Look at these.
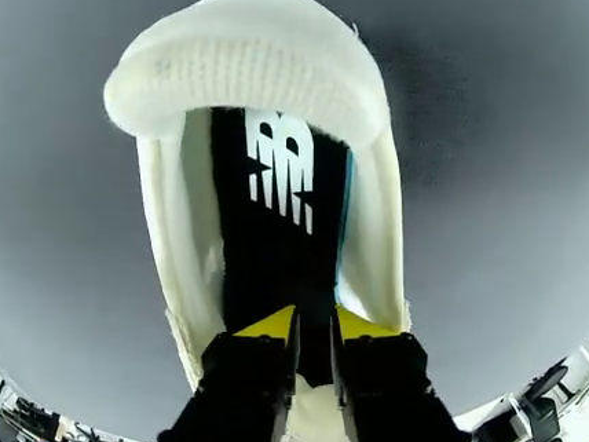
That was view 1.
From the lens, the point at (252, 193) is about 5.1 inches away.
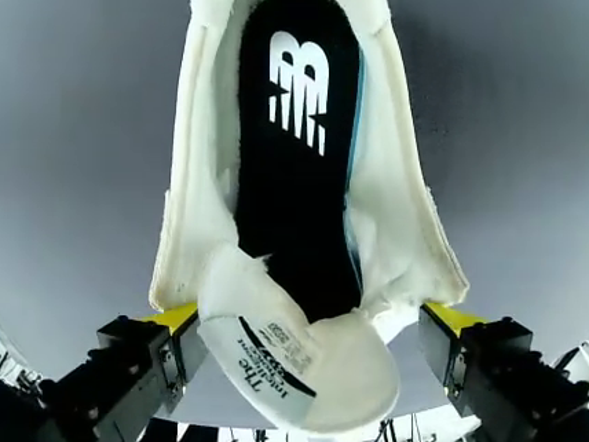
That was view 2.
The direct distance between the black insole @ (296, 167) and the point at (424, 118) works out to 3.6 inches.
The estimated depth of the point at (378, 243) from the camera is 4.5 inches.
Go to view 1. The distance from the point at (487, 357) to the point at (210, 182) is 14.9 inches.
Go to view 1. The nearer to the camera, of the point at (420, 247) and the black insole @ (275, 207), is the black insole @ (275, 207).
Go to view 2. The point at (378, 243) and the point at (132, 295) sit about 9.2 inches from each other.
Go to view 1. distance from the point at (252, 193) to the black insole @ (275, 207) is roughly 0.5 inches
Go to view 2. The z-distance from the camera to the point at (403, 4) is 5.1 inches.
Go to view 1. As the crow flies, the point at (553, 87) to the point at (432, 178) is 5.3 inches.
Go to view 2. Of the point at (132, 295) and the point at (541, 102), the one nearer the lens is the point at (541, 102).
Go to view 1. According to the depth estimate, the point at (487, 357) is 11.1 inches from the camera.
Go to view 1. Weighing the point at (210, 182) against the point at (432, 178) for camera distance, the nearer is the point at (210, 182).
